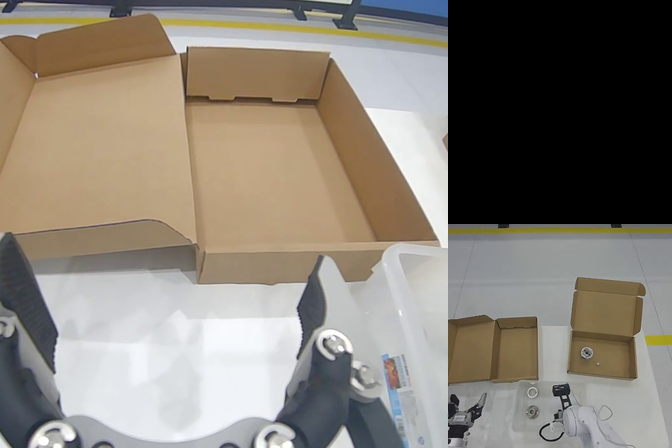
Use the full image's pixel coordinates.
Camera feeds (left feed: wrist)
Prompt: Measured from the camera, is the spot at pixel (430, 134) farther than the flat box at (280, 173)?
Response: Yes

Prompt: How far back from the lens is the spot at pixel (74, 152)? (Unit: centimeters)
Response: About 31.4 centimeters

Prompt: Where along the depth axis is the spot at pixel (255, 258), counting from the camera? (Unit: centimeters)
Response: About 26.9 centimeters

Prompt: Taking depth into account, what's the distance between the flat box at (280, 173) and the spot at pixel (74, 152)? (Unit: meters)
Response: About 0.250 meters

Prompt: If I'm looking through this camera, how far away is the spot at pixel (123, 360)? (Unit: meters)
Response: About 0.246 meters

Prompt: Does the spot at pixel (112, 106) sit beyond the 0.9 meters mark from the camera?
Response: No

